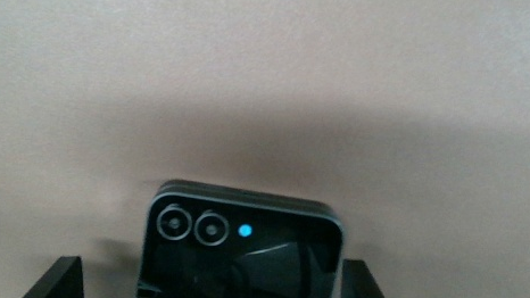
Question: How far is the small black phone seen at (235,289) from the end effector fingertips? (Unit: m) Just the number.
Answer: 0.012

